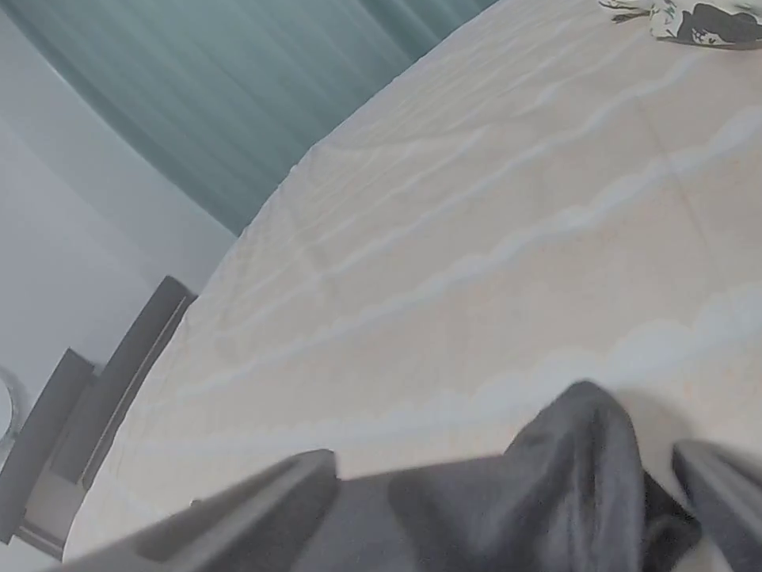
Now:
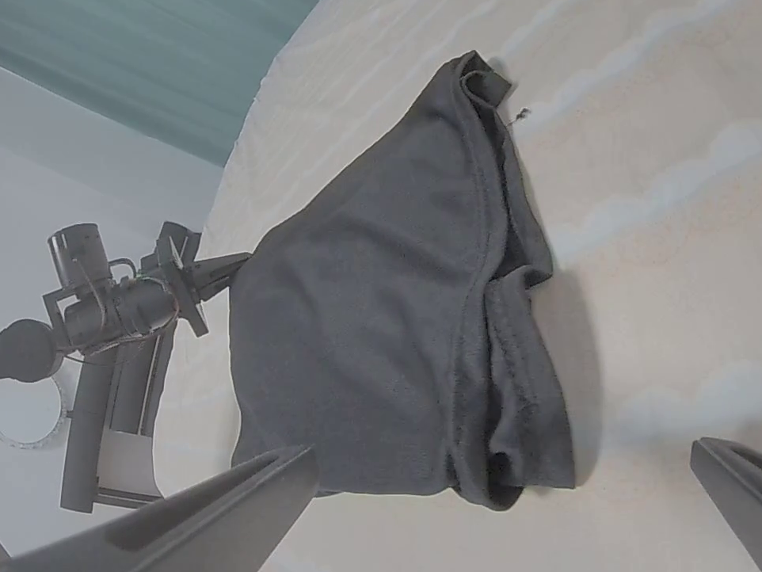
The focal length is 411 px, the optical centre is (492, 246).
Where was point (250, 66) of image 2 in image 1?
[289, 145]
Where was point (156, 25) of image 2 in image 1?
[207, 79]
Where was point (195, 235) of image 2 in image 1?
[193, 298]
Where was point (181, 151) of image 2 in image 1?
[203, 209]
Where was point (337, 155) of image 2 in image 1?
[304, 361]
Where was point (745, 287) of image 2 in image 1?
out of view
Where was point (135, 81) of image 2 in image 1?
[175, 127]
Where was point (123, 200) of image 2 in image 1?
[132, 240]
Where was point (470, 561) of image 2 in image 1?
out of view
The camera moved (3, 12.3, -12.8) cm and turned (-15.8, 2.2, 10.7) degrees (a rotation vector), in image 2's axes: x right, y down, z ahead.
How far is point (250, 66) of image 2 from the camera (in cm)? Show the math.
Match in image 1: (289, 145)
Lens distortion: too large to triangulate
Depth by eye ≈ 175.3 cm
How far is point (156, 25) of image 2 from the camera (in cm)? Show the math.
Match in image 1: (207, 79)
Lens distortion: too large to triangulate
Depth by eye ≈ 143.8 cm
